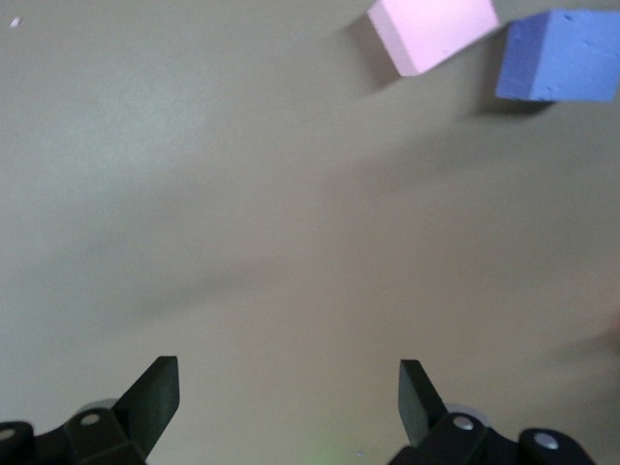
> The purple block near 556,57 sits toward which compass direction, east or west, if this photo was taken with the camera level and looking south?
west
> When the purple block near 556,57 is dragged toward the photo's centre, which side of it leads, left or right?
left
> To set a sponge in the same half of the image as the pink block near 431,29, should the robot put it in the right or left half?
right
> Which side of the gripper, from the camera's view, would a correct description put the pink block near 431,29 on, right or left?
right
